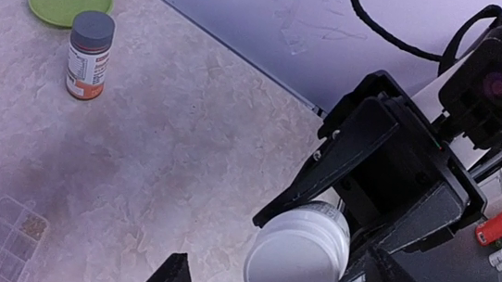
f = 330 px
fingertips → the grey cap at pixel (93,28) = 33.2 cm
